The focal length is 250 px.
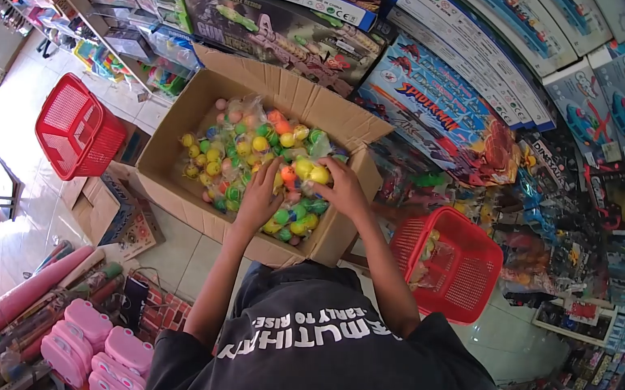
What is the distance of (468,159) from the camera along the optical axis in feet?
1.645

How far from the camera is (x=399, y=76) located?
0.403 meters

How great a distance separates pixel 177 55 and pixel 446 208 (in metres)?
1.038

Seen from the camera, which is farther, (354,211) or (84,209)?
(84,209)

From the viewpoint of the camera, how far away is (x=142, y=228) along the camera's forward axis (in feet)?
3.714

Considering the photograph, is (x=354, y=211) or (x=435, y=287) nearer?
(x=354, y=211)

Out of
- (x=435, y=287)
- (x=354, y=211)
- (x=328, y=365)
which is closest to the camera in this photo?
(x=328, y=365)

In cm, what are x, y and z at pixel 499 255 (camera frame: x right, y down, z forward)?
(63.2, 20.0, 64.3)

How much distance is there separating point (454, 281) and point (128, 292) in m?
1.706

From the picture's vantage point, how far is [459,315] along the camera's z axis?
0.680 meters

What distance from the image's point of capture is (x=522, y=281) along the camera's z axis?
1.061m

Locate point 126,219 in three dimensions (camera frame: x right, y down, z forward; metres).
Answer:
(-0.948, 0.127, 1.013)

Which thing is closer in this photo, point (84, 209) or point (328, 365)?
point (328, 365)

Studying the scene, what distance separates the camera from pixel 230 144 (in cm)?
66.2

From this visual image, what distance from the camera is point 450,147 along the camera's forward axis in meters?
0.509

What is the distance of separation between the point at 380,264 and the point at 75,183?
142.8 centimetres

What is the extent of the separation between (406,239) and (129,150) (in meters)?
1.057

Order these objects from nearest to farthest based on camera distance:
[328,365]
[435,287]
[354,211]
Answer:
[328,365] < [354,211] < [435,287]

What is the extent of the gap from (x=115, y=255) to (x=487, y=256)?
1.945m

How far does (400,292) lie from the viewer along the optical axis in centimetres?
40.4

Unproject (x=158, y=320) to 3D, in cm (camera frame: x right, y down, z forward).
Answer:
(-92.3, 77.5, 116.2)

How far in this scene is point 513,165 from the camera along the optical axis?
1.450ft

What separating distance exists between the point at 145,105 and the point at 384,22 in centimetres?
149.0
